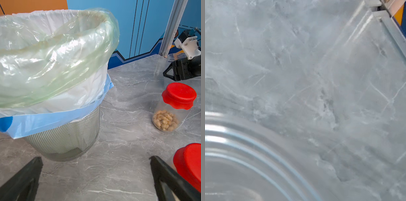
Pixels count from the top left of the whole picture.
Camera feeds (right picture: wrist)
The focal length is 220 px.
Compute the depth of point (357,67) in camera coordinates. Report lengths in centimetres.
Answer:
25.3 cm
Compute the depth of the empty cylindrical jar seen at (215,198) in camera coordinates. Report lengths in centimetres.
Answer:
14.3 cm
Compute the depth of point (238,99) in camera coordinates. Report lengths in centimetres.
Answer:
19.0 cm
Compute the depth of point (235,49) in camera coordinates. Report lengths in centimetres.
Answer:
21.5 cm
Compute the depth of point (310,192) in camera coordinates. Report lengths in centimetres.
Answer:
17.3 cm
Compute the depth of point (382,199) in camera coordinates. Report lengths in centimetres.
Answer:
19.2 cm
